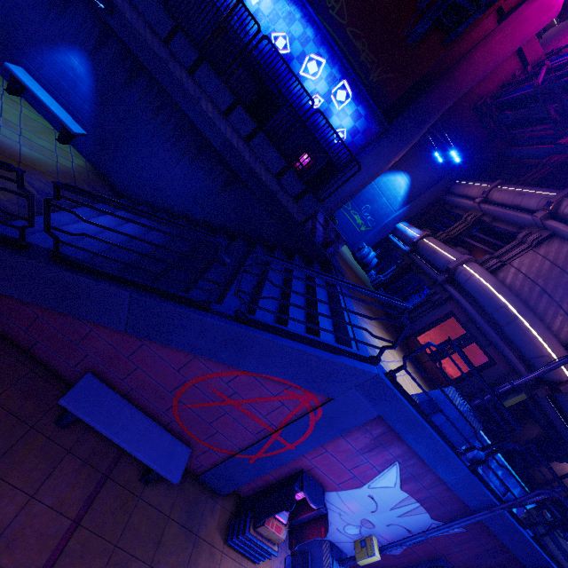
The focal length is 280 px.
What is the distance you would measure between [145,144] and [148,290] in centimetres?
732

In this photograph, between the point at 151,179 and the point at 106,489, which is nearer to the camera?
the point at 106,489

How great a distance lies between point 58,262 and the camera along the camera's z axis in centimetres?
452

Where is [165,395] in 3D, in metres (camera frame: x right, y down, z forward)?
(-2.22, 2.08, 5.31)

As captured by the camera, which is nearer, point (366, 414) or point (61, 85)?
point (366, 414)

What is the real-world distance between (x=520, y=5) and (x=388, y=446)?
21954 millimetres

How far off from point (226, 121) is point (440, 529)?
11827 mm

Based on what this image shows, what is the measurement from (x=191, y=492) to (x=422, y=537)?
4.83 m

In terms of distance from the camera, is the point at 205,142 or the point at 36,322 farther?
the point at 205,142

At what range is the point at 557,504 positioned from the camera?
49.6 ft

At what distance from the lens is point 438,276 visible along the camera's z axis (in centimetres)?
1391

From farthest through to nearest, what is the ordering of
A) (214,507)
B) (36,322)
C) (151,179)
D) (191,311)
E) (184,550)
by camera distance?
(151,179) → (214,507) → (184,550) → (36,322) → (191,311)

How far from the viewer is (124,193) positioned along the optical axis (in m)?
10.3

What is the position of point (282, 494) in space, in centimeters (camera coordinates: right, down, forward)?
(-3, 418, 563)

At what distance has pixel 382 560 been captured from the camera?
24.4 feet

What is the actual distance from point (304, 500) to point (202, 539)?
2.16 meters

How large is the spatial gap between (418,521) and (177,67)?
13.9 meters

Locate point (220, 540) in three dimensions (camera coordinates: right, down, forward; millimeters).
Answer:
(-1293, 5216, 5785)

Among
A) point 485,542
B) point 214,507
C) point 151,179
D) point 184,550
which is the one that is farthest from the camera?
point 151,179

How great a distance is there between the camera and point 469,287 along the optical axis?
12406 mm

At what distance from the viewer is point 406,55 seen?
45.4 feet

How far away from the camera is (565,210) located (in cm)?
1162

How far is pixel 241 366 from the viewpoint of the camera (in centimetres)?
487
